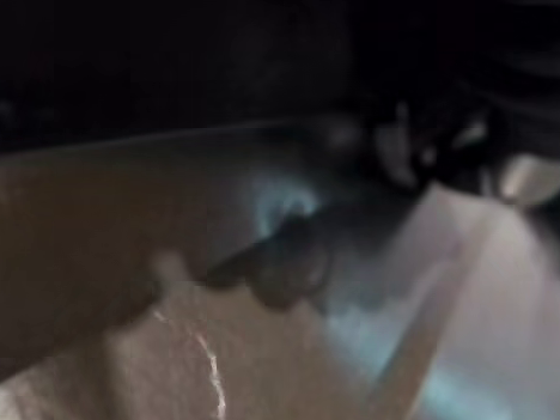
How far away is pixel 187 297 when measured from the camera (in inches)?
2.68

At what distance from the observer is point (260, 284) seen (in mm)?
78

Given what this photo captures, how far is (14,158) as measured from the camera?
0.203 feet

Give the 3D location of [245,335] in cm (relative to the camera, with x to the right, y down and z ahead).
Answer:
(-0.6, 2.4, 7.1)

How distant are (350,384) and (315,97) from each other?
0.216 ft

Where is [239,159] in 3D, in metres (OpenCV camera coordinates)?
(-0.009, -0.012, 0.084)

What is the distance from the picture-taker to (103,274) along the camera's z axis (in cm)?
6.2

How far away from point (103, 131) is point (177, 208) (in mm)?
20

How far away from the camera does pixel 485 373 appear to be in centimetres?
9.7

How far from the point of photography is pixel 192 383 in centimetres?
6.3

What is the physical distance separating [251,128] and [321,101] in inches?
0.73

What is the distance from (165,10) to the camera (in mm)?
59

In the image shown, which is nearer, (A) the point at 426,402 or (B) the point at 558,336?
(A) the point at 426,402

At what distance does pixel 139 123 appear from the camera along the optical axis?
72 mm

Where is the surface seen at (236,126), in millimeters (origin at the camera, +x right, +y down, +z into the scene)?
(-10, -20, 86)

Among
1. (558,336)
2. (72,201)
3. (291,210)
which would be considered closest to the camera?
(72,201)

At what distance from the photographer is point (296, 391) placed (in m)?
0.072

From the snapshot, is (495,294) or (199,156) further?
(495,294)

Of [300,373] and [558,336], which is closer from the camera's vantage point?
[300,373]

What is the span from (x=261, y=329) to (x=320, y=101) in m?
0.055

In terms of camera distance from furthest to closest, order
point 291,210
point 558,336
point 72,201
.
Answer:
point 558,336 > point 291,210 > point 72,201

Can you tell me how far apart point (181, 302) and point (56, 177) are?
0.030m
